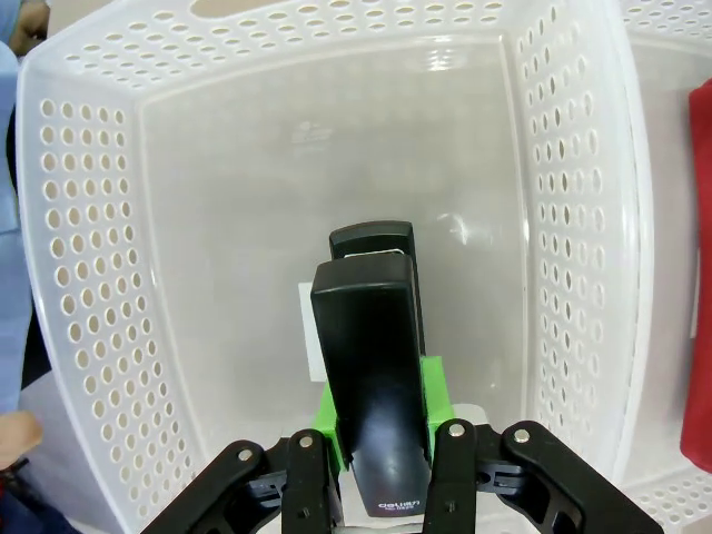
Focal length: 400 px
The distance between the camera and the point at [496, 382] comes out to 18.5 cm.
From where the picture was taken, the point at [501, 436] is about 10.1 cm away.
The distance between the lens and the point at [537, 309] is 17.4 cm.
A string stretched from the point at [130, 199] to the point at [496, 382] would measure 20.2 cm.
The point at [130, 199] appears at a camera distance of 17.7 cm.
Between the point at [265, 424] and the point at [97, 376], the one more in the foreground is the point at [97, 376].
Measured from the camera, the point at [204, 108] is 17.4 cm away.
